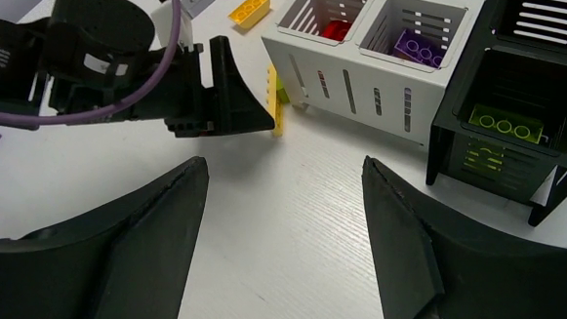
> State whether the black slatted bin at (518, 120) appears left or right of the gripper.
Right
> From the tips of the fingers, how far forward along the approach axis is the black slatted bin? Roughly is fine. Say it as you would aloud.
Sixteen centimetres
